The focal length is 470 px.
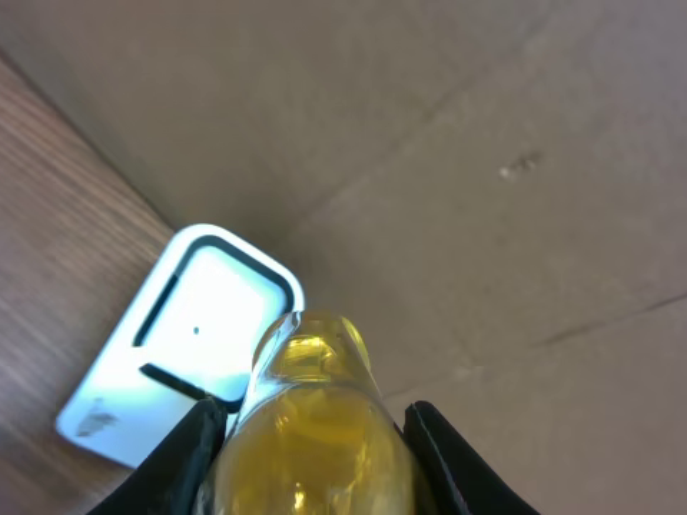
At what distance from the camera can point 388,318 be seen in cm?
30.9

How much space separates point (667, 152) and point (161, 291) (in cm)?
23.5

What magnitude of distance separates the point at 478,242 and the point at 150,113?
223 mm

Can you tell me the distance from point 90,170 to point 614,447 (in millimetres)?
392

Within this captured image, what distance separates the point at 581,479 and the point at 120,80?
0.404 m

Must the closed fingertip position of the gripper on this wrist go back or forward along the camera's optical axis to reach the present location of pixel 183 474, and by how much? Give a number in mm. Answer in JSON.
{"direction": "back", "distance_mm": 32}

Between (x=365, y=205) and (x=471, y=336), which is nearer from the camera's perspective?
(x=365, y=205)

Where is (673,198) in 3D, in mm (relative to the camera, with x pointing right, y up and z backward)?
(136, 25, -196)

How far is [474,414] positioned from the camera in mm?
324

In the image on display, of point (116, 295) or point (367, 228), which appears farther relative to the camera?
point (116, 295)

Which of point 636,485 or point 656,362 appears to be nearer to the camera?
point 656,362

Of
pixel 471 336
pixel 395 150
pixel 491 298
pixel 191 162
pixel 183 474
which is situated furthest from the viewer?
pixel 191 162

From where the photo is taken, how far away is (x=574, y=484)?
32.1 centimetres

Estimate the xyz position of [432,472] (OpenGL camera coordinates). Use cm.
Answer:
(1.4, -3.4, -7.4)

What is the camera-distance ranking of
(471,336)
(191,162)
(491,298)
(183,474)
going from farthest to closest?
(191,162)
(471,336)
(491,298)
(183,474)

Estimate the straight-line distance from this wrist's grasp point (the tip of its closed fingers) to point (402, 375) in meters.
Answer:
0.251

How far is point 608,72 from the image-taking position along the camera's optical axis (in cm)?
18.0

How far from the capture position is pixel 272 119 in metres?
0.261

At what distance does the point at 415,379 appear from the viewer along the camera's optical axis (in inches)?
13.05

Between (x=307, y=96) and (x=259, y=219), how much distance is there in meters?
0.096

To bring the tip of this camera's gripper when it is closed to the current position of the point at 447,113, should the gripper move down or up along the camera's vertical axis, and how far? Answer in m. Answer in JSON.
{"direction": "up", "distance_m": 0.101}

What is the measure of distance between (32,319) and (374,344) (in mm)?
216

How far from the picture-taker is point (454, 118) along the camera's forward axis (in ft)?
0.709

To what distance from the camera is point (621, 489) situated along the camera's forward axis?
0.997 ft

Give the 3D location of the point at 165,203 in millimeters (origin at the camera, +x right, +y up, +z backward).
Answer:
(-134, 40, -343)

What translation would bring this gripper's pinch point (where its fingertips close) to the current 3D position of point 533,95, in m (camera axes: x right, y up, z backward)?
(0.083, 0.102, -0.101)

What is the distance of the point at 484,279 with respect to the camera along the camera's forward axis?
0.849 feet
